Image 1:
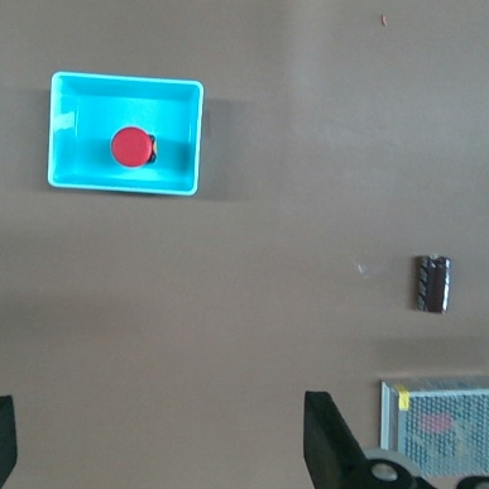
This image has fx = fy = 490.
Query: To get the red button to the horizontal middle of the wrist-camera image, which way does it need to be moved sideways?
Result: right
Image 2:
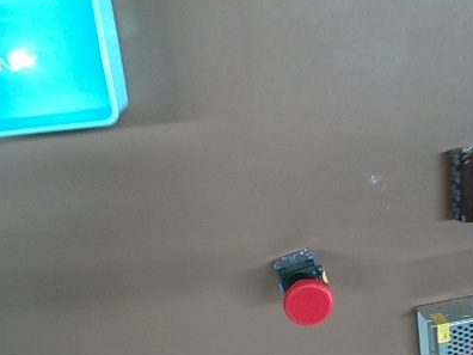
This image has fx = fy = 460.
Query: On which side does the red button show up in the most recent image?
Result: right
